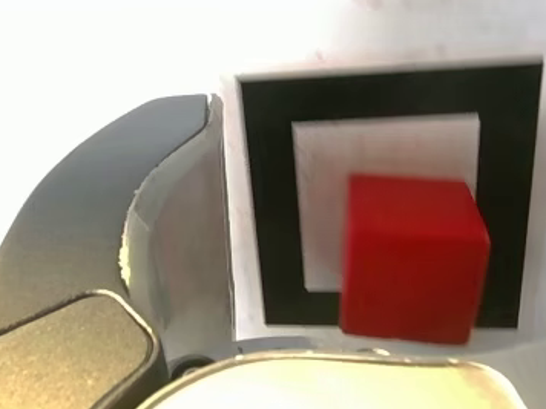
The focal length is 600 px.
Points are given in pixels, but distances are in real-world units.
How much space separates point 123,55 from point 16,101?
48mm

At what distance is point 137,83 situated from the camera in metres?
0.21

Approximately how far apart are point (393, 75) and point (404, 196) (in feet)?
0.13

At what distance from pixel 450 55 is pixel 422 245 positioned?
6.2 centimetres

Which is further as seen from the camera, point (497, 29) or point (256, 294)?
point (256, 294)

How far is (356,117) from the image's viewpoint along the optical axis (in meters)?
0.21

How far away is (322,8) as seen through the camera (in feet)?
0.62

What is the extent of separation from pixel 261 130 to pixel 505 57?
8.2 cm

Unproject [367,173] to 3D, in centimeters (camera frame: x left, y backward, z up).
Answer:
(-3.3, -21.7, 1.1)

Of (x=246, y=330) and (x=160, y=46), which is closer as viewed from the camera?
(x=160, y=46)

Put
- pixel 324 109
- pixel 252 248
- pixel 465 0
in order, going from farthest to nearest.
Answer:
1. pixel 252 248
2. pixel 324 109
3. pixel 465 0

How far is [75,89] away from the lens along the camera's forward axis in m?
0.21

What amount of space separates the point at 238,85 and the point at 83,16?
0.06 m

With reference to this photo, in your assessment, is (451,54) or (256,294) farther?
(256,294)

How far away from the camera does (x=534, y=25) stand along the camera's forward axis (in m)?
0.19

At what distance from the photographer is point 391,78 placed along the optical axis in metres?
0.20

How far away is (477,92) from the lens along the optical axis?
19.9cm

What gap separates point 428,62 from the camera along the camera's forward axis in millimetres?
196

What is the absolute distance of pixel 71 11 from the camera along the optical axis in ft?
0.65

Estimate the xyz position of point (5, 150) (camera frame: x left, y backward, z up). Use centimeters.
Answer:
(10.6, -22.7, 2.1)

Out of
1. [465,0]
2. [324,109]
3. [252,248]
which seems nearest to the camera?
[465,0]

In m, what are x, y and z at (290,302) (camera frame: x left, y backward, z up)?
(-0.007, -0.247, -0.039)

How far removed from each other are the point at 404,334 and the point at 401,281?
2.1 centimetres
